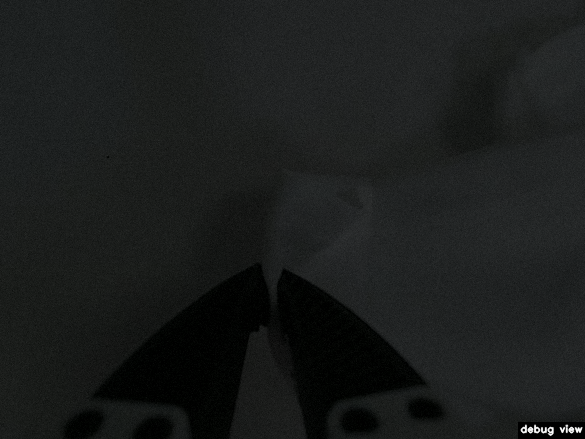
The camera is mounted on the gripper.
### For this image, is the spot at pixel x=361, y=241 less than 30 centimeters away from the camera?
Yes.

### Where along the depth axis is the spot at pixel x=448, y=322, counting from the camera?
Approximately 13.8 centimeters.

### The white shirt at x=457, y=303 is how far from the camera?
Approximately 13.7 centimeters.

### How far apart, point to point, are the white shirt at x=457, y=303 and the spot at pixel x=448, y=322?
Approximately 0.7 centimeters.

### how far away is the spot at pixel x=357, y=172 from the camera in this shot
Approximately 15.0 centimeters.

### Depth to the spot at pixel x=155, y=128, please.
Approximately 16.5 centimeters.

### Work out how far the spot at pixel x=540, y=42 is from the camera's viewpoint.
Approximately 14.0 centimeters.

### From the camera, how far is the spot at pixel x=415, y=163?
Approximately 14.6 centimeters.

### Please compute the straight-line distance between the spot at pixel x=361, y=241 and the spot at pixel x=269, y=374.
Approximately 6.1 centimeters.

